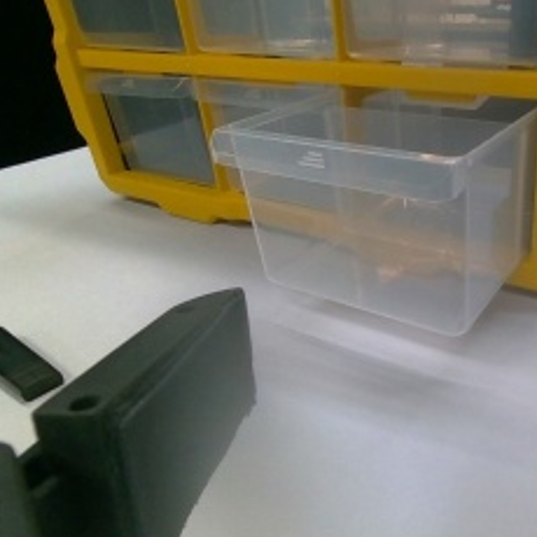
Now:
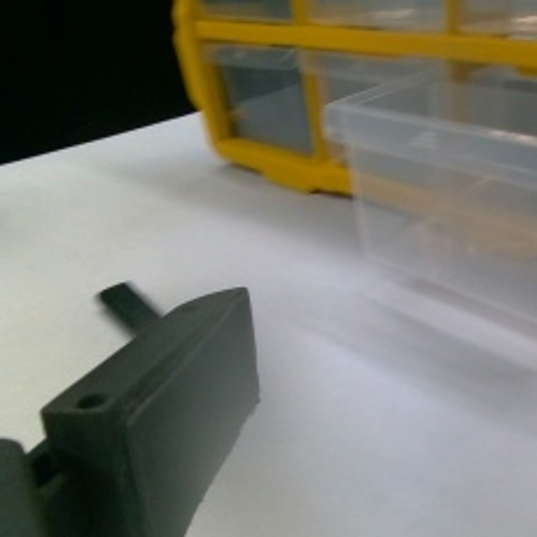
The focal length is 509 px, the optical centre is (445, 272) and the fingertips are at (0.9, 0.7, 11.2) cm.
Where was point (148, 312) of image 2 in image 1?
[25, 356]
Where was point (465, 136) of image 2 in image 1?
[351, 154]
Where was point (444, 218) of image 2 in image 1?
[350, 240]
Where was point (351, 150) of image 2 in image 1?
[242, 173]
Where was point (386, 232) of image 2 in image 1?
[289, 256]
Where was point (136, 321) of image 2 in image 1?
[8, 368]
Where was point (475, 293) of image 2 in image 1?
[378, 309]
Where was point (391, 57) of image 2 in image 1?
[286, 84]
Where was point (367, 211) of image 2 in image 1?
[265, 235]
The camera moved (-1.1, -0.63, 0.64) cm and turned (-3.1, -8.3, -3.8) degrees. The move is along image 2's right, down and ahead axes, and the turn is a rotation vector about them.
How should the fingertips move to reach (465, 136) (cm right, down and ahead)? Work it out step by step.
Same point in image 1: (351, 154)
Lens distortion: small
Without the rotation = (351, 154) rotated by (3.1, 8.3, 3.8) degrees = (434, 123)
Parallax in x = 434 - 465 = -31 px
Pixels from centre = 434 - 445 = -11 px
Depth = (focal length * move right - pixels from centre * move ahead) / parallax = (509 * (-1.1) - (-11) * 0.64) / (-31) = (-559.9 - (-7.04)) / (-31) = -552.86 / (-31) = 17.8 cm
Right of the camera = (x - centre x) * depth / focal length = (465 - 445) * 17.8 / 509 = 0.7 cm
Down from the camera = (y - centre y) * depth / focal length = (136 - 272) * 17.8 / 509 = -4.8 cm
Offset = (right, down, depth) - fingertips = (0.7, -4.8, 17.8) - (0.9, 0.7, 11.2) = (-0.2, -5.5, 6.6) cm
Between the fingers? no
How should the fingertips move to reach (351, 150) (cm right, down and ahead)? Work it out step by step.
Same point in image 1: (242, 173)
Lens distortion: small
Without the rotation = (242, 173) rotated by (3.1, 8.3, 3.8) degrees = (329, 139)
Parallax in x = 329 - 351 = -22 px
Pixels from centre = 329 - 445 = -116 px
Depth = (focal length * move right - pixels from centre * move ahead) / parallax = (509 * (-1.1) - (-116) * 0.64) / (-22) = (-559.9 - (-74.24)) / (-22) = -485.66 / (-22) = 22.1 cm
Right of the camera = (x - centre x) * depth / focal length = (351 - 445) * 22.1 / 509 = -4.1 cm
Down from the camera = (y - centre y) * depth / focal length = (150 - 272) * 22.1 / 509 = -5.3 cm
Offset = (right, down, depth) - fingertips = (-4.1, -5.3, 22.1) - (0.9, 0.7, 11.2) = (-5.0, -6.0, 10.9) cm
Between the fingers? no
